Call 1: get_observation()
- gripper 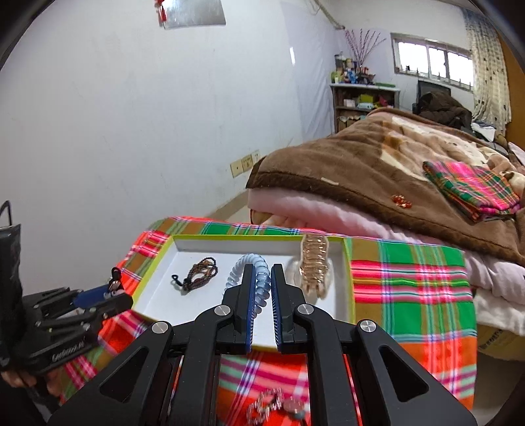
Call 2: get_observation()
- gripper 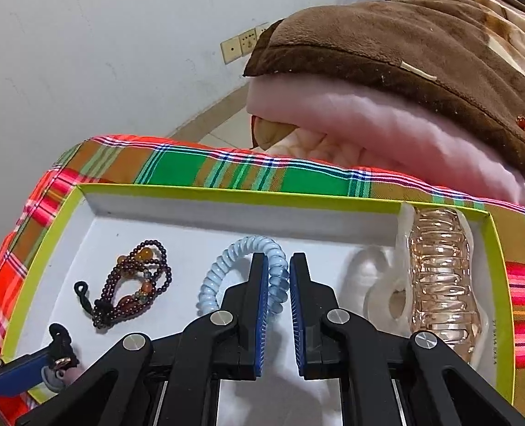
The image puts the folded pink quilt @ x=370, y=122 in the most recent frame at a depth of 25.2 cm.
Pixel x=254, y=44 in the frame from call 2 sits 97.5 cm from the camera.
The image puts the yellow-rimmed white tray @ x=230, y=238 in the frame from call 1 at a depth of 30.0 cm.
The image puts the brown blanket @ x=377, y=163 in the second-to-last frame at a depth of 46.7 cm.
